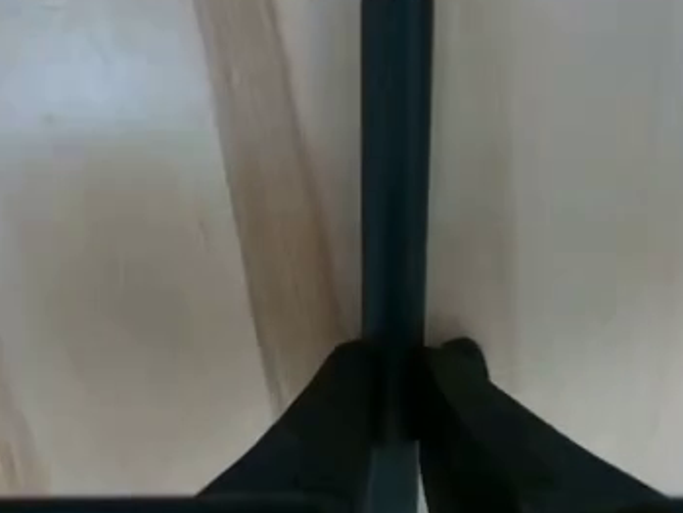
Looking through the camera, pixel x=94, y=457 is about 91 mm away.
Between the black pen at pixel x=394, y=143 and pixel x=116, y=331, the distance is 43 mm.
The camera is separated from the black pen at pixel x=394, y=143 by 70 mm.
distance from pixel x=204, y=81 to pixel x=94, y=457 is roughly 57 mm
In camera coordinates, pixel x=192, y=36 has a depth of 70 mm.
Pixel x=578, y=259 lies at roughly 74 mm from the camera.
